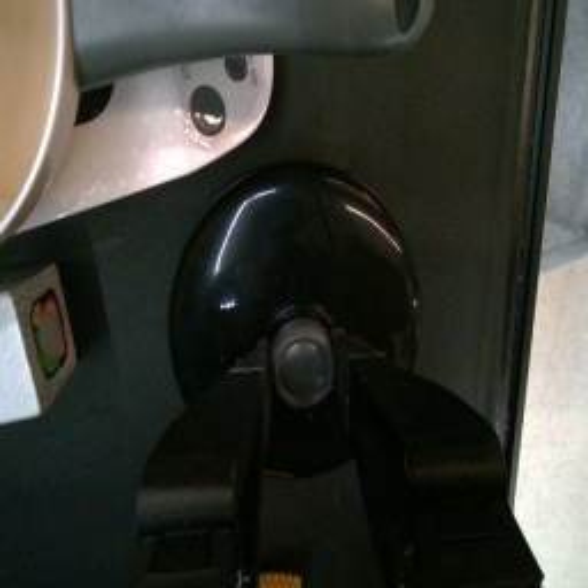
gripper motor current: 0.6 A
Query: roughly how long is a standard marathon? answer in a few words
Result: about 42 kilometres
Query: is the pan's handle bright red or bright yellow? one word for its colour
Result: grey
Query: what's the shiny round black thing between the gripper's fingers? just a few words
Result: a lid with a knob
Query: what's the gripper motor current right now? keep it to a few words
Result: 0.6 A
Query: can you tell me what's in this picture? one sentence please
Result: a black gripper is at the knob of a shiny black lid on a dark surface, with a pan on a white appliance and a small pale box nearby.
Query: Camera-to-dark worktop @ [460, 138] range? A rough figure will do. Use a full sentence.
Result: The dark worktop @ [460, 138] has a depth from the camera of 18 centimetres.
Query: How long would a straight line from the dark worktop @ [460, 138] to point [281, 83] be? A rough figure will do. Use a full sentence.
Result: Measured in 3D, the distance from the dark worktop @ [460, 138] to point [281, 83] is 9 centimetres.
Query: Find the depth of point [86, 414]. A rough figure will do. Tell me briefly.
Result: Point [86, 414] lies at roughly 19 centimetres from the camera.
